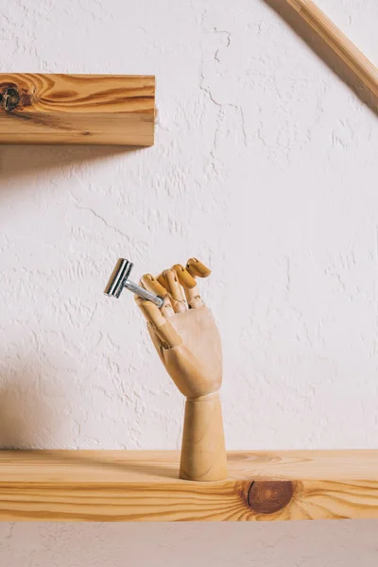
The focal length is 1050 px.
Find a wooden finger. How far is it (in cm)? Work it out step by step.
Location: (159, 324)
Endpoints: (137, 296), (177, 346)
Size in pixels = √((177 − 137)² + (346 − 296)²) = 64 px
True size ≈ 6.7 cm
Distance from the camera = focal length × true size / size in pixels = 1050 × 6.7 / 64 = 109.9 cm
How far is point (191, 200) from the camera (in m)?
1.311
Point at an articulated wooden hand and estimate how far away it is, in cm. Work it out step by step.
Location: (190, 364)
Endpoints: (173, 267), (211, 479)
Size in pixels = √((211 − 173)² + (479 − 267)²) = 215 px
True size ≈ 23.1 cm
Distance from the camera = focal length × true size / size in pixels = 1050 × 23.1 / 215 = 112.8 cm
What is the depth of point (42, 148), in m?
1.303
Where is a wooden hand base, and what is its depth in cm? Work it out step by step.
Location: (203, 440)
Endpoints: (202, 480), (204, 396)
Size in pixels = √((204 − 202)² + (480 − 396)²) = 84 px
True size ≈ 9.0 cm
Distance from the camera = focal length × true size / size in pixels = 1050 × 9.0 / 84 = 112.5 cm
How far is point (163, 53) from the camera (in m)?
1.316
